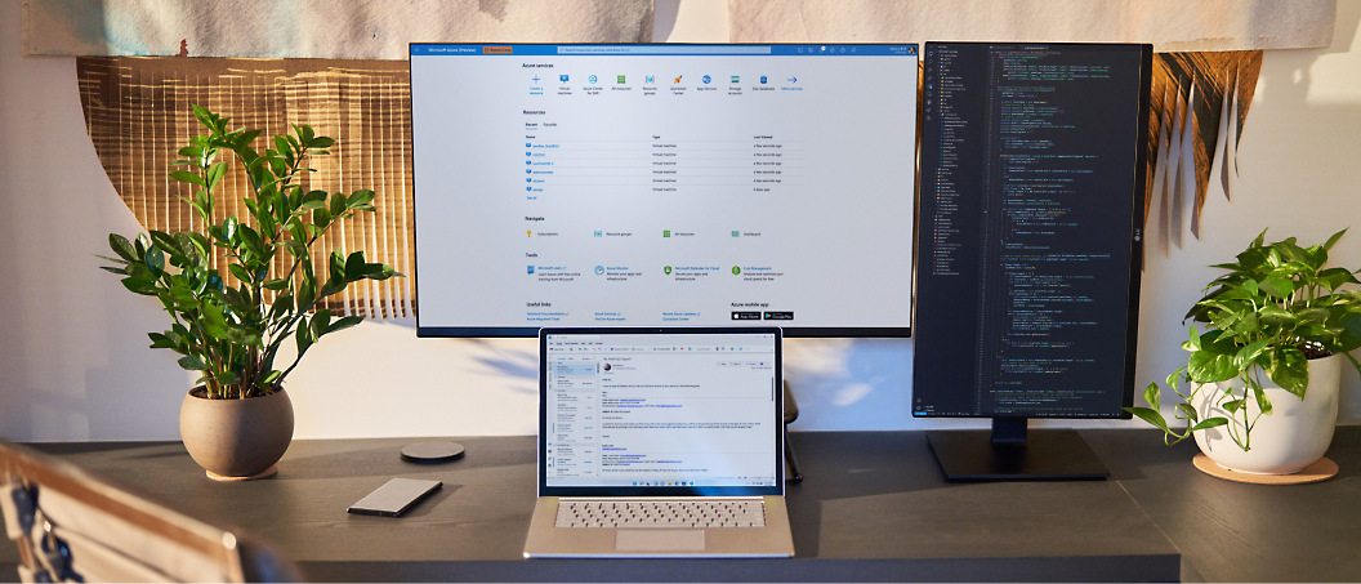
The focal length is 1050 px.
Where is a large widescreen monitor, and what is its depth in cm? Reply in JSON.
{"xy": [664, 187], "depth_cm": 155.9}
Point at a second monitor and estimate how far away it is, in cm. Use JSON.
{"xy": [1030, 239], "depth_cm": 153.8}
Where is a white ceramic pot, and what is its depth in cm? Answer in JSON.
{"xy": [1280, 427], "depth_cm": 146.1}
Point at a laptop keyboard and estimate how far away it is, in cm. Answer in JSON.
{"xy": [660, 515], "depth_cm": 134.4}
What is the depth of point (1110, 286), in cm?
154.7
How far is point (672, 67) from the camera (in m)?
1.54
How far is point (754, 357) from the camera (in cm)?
142.3
